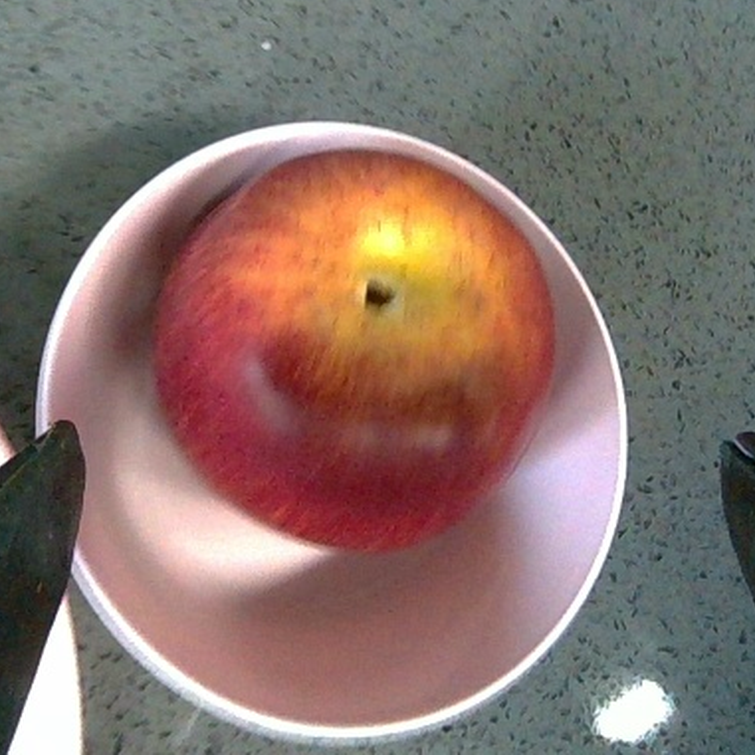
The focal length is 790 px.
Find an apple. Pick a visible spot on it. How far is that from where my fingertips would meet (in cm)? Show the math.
Where the fingertips would meet: pixel (392, 457), depth ≈ 10.2 cm
Apple: pixel (353, 327), depth ≈ 13.3 cm
Ahead = object depth − fingertip depth = 13.3 − 10.2 = 3.1 cm
Right of the fingertips ≈ -0.4 cm
Down from the fingertips ≈ -1.5 cm
Straight-line distance = √(ahead² + right² + down²) = √(3.1² + (-0.4)² + (-1.5)²) = 3.5 cm
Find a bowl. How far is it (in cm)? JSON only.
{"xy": [436, 650], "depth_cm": 14.8}
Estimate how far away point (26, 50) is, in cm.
20.4
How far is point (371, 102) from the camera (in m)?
0.225
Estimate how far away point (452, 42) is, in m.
0.238
